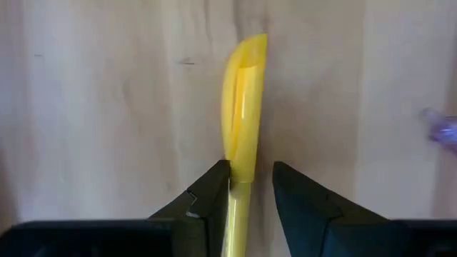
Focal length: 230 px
(1) how far the thin yellow plastic pen at (243, 78) from gripper fingers
Answer in cm. A rough figure will do. Format: JSON
Solution: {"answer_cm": 5}
